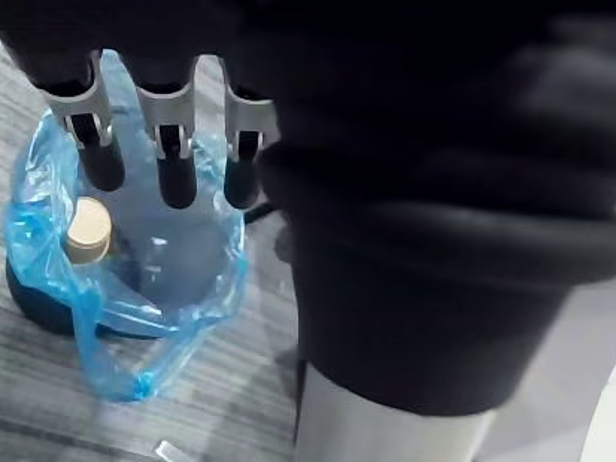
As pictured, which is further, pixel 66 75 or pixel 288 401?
pixel 288 401

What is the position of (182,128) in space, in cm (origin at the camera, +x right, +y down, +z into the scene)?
(-4.1, -3.3, 14.4)

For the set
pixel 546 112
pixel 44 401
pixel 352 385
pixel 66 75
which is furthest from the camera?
pixel 44 401

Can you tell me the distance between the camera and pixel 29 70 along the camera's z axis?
94 mm

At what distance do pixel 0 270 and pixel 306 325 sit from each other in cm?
57.4

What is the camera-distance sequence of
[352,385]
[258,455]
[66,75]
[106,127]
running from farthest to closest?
[258,455]
[106,127]
[66,75]
[352,385]

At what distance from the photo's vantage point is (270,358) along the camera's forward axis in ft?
2.383

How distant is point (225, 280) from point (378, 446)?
1.100ft

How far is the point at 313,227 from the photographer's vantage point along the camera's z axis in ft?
0.206

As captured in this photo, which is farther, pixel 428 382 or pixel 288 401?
pixel 288 401

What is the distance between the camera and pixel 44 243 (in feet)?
0.967

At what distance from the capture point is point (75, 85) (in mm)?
117

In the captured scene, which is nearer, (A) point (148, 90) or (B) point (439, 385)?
(B) point (439, 385)

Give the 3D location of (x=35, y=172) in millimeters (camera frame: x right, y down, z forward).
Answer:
(-197, -42, 310)

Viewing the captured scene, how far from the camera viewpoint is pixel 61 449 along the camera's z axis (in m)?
0.511

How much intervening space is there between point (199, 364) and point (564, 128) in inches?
25.92

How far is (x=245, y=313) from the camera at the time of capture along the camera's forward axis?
71.3 centimetres

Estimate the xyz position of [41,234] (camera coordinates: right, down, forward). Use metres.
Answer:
(-0.185, 0.002, 0.296)

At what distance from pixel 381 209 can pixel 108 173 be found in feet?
0.445

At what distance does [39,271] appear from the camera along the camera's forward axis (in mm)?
291

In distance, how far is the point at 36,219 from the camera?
0.299 metres

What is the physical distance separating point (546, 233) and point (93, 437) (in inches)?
24.63

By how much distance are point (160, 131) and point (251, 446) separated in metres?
0.644
